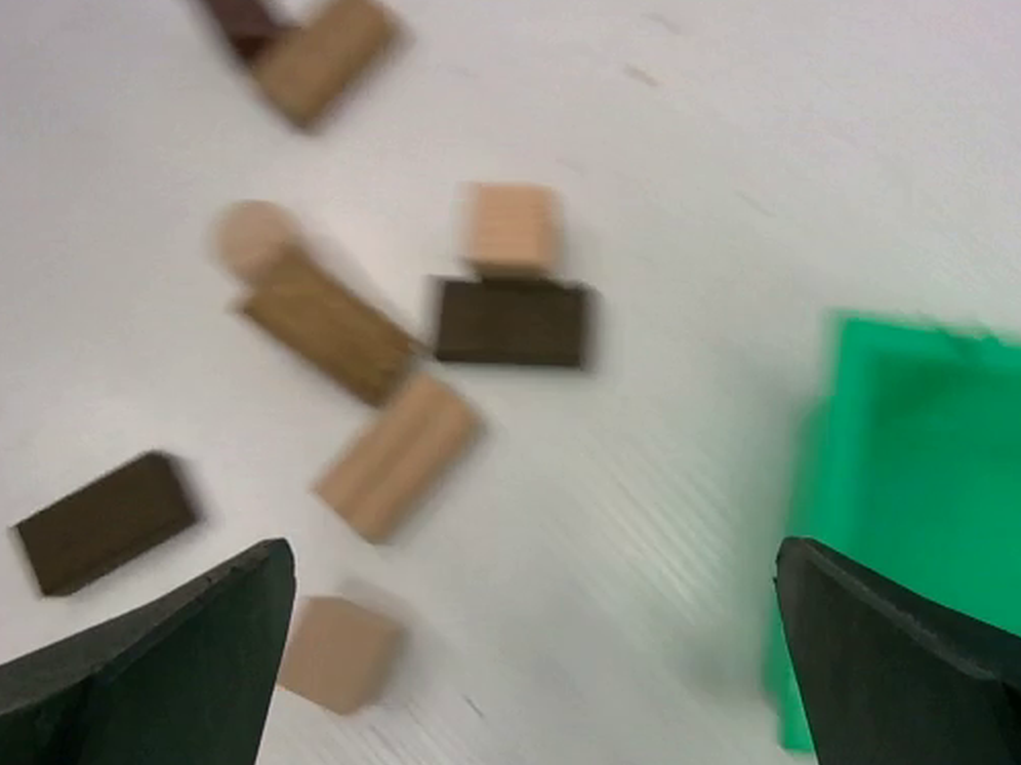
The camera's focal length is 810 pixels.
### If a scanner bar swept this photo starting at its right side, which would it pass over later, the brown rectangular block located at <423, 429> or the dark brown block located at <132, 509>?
The dark brown block.

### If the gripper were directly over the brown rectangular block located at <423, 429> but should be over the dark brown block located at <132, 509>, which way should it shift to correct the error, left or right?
Left.

